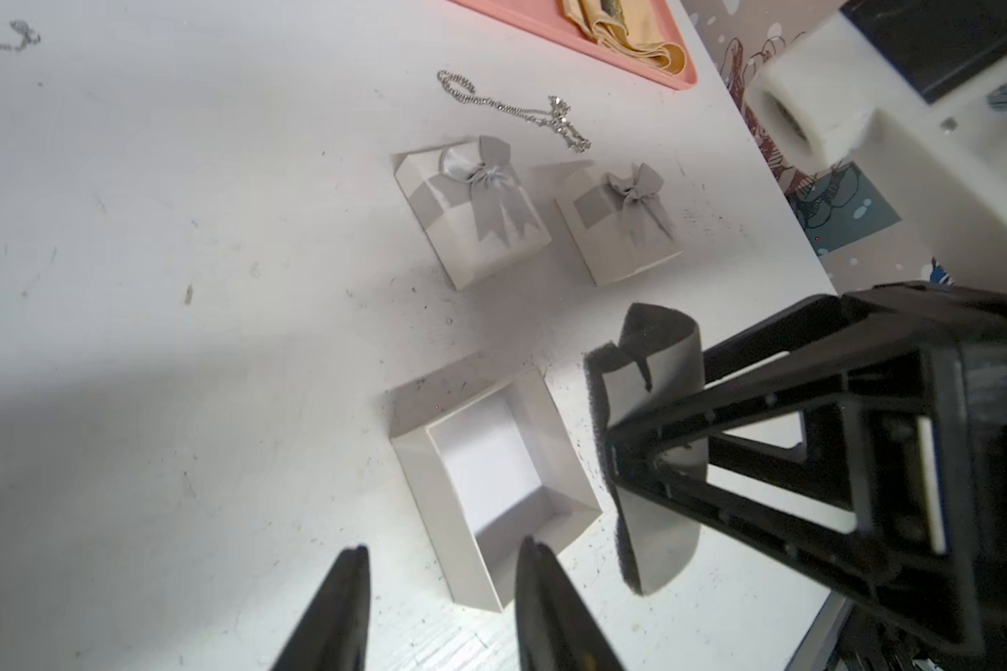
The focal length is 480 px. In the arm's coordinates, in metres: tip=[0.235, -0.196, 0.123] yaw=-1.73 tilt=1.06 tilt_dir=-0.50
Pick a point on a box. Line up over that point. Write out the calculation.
Box: at (495, 474)
Spot straight below the gripper: (289, 567)
Gap right in the picture ~ 0.096 m
Gap up in the picture ~ 0.039 m
Picture right, in the arm's axes = (cos(yaw), sin(yaw)) = (cos(-1.73), sin(-1.73)) = (-0.159, -0.987)
Picture up, in the arm's axes = (-sin(yaw), cos(yaw)) = (0.987, -0.159)
Move = gap right * picture right + gap up * picture up = 0.096 * (-0.159, -0.987) + 0.039 * (0.987, -0.159) = (0.023, -0.101) m
New position = tip + move = (0.235, -0.196) + (0.023, -0.101) = (0.258, -0.297) m
Length of the move = sqrt(0.023**2 + (-0.101)**2) = 0.104 m
Lined up before moving (within 0.02 m)? 0.104 >= 0.02, so no
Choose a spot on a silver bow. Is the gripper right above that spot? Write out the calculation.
Silver bow: at (640, 189)
Spot straight below the gripper: (289, 567)
Gap right in the picture ~ 0.200 m
Gap up in the picture ~ 0.220 m
Picture right, in the arm's axes = (cos(yaw), sin(yaw)) = (cos(-1.73), sin(-1.73)) = (-0.159, -0.987)
Picture up, in the arm's axes = (-sin(yaw), cos(yaw)) = (0.987, -0.159)
Move = gap right * picture right + gap up * picture up = 0.200 * (-0.159, -0.987) + 0.220 * (0.987, -0.159) = (0.185, -0.232) m
New position = tip + move = (0.235, -0.196) + (0.185, -0.232) = (0.420, -0.428) m
Length of the move = sqrt(0.185**2 + (-0.232)**2) = 0.297 m
Lined up (within 0.02 m)? 0.297 >= 0.02, so no
